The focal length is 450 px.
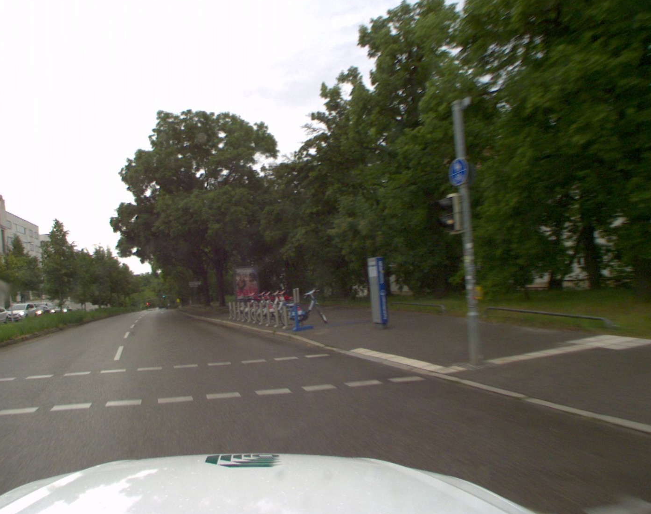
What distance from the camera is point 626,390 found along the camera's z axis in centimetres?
596

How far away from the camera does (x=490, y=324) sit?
11665mm

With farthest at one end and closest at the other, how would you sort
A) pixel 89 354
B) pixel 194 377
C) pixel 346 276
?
1. pixel 346 276
2. pixel 89 354
3. pixel 194 377

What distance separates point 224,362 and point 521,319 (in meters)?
7.17

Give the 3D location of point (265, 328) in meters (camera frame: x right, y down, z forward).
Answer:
(-2.04, 2.32, 14.60)

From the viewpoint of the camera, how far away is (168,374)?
7644 mm

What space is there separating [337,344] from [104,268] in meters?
41.2

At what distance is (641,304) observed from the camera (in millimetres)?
12908

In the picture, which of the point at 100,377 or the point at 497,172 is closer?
the point at 100,377

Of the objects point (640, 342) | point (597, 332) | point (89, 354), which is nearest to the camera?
point (640, 342)

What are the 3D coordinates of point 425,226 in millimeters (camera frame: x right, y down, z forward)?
(3862, -1179, 19891)

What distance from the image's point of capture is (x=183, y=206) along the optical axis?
24.6 m

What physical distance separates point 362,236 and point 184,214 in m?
11.7

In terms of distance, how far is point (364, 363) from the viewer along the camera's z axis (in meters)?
8.39

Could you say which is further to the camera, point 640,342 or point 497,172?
point 497,172

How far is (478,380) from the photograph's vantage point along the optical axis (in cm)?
680

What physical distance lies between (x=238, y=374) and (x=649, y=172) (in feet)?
30.6

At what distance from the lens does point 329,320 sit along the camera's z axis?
1502 centimetres

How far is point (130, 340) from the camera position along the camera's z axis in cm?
1368

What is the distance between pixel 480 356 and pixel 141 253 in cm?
4222

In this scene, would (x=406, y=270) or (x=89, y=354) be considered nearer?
(x=89, y=354)

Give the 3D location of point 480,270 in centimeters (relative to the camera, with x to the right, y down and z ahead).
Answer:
(499, 50, 1652)

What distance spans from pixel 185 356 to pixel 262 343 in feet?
7.60
